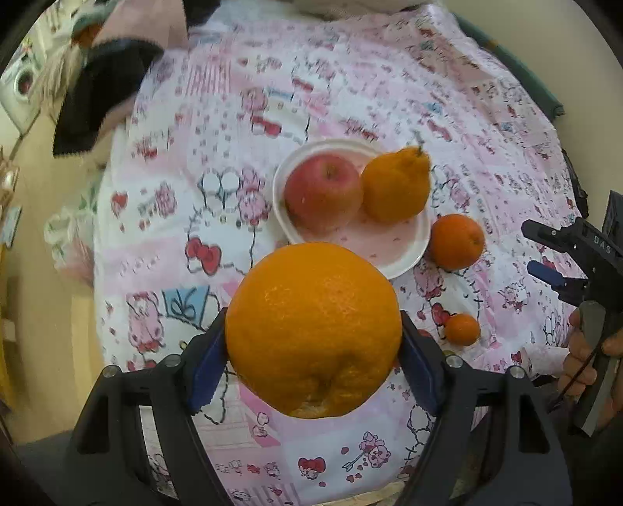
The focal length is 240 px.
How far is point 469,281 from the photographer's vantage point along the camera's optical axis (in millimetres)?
284

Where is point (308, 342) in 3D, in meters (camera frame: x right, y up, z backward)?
(-0.002, -0.032, -0.077)

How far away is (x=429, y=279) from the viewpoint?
0.907 ft

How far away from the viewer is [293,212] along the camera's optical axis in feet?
0.803

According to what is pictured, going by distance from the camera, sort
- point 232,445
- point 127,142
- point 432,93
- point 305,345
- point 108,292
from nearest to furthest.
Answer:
1. point 305,345
2. point 232,445
3. point 108,292
4. point 127,142
5. point 432,93

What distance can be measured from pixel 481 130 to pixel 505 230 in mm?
291

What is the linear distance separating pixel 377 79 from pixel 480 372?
1.805ft

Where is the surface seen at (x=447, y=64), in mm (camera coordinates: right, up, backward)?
(411, 562, -477)

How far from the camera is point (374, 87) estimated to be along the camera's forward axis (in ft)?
1.330

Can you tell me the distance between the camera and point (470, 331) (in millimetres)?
222

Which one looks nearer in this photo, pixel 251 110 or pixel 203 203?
pixel 203 203

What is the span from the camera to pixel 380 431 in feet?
0.624

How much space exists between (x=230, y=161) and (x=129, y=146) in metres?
0.178

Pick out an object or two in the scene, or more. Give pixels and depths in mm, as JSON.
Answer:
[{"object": "red apple", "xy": [322, 192], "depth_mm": 218}, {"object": "small mandarin", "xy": [461, 329], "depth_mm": 226}, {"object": "medium orange", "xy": [456, 241], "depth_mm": 242}, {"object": "stem", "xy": [420, 148], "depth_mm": 224}, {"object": "white plate", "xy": [405, 249], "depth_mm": 273}]

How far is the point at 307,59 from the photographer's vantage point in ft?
1.317

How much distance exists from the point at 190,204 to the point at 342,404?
0.829 ft

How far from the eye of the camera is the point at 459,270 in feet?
0.946

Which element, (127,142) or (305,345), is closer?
(305,345)
